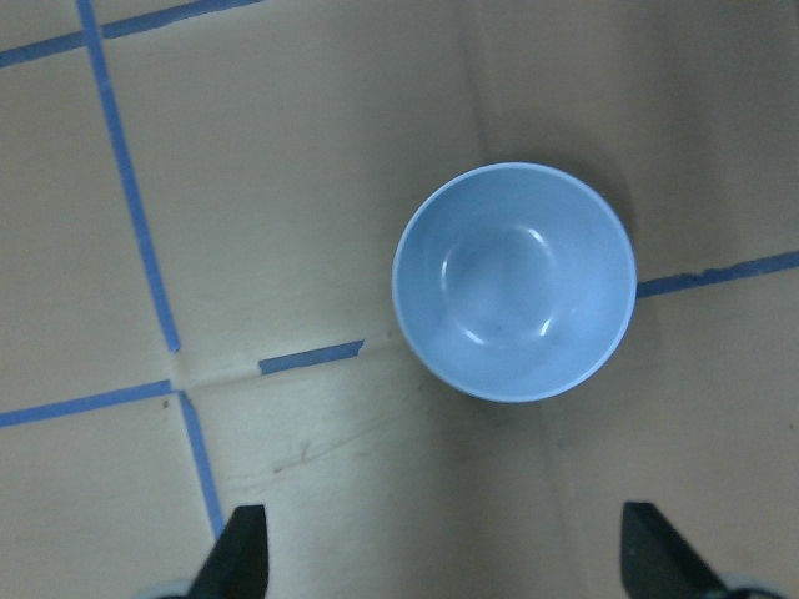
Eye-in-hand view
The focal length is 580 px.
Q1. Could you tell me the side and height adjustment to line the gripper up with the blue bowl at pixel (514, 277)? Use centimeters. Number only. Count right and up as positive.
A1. (+6.3, +4.9)

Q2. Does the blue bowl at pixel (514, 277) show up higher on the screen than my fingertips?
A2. yes

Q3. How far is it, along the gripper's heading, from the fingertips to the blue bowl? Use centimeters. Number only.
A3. 23.6

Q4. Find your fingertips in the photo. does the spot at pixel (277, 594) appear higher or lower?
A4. lower

